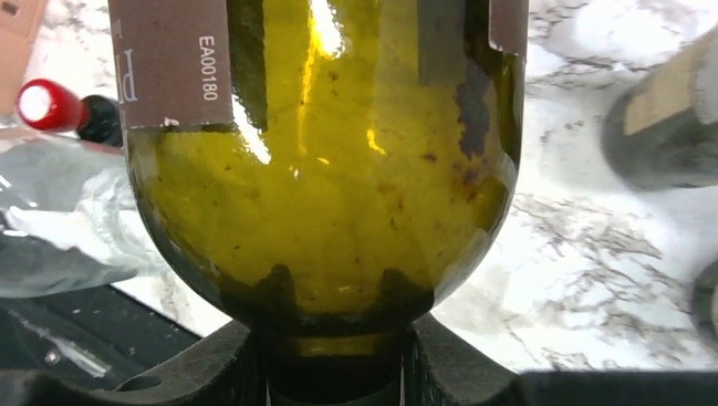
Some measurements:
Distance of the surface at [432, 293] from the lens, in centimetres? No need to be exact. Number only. 9
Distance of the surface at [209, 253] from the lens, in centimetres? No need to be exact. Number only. 9
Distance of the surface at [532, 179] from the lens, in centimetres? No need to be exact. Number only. 33
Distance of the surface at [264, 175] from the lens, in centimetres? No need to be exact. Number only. 8
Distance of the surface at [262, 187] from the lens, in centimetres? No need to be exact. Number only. 8
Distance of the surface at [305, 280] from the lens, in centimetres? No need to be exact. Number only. 8
